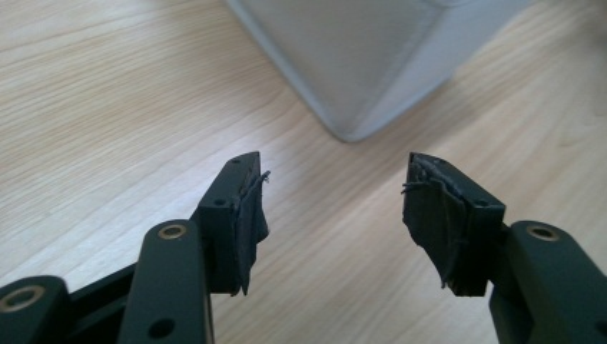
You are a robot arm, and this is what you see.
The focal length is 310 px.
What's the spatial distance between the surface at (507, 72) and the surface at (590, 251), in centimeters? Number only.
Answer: 13.1
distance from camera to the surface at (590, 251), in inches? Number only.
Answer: 7.3
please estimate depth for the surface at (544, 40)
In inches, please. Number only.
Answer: 9.9
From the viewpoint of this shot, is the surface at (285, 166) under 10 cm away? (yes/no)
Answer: no
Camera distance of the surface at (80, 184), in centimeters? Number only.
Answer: 13.7
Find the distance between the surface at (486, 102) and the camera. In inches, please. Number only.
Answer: 8.3
